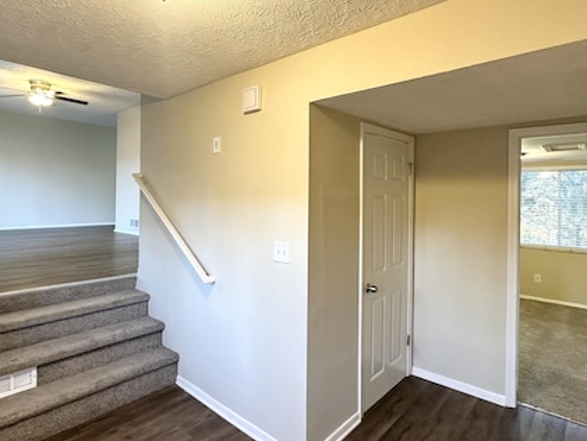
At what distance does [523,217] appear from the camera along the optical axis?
19.6 ft

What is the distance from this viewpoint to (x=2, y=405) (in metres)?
2.23

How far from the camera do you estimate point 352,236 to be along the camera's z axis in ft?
8.21

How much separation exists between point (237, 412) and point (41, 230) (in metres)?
6.56

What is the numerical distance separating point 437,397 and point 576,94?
2339 millimetres

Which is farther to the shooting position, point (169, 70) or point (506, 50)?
point (169, 70)

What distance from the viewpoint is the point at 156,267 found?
3202 millimetres

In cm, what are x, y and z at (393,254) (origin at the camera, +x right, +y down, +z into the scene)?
(80, 26, 302)

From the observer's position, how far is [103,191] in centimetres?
811

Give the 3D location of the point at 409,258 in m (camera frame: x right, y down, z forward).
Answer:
(0.99, 0.31, 3.25)

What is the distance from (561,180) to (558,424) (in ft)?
13.4

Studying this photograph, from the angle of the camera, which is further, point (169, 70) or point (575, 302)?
point (575, 302)

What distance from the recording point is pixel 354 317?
259cm

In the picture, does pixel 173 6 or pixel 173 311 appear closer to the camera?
pixel 173 6

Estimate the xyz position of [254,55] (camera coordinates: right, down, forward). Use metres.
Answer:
(-0.24, -1.00, 2.08)

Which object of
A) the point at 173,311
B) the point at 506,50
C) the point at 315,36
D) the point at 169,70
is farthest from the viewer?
the point at 173,311

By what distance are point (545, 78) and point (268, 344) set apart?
2067 mm

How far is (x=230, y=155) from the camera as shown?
249 cm

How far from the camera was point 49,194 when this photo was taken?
23.8 feet

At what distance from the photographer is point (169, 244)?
3.07 metres

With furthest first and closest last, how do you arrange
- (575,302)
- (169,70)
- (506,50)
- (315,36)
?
(575,302) → (169,70) → (315,36) → (506,50)

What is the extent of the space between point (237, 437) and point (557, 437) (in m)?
2.07

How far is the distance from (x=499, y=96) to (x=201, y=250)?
2.20m
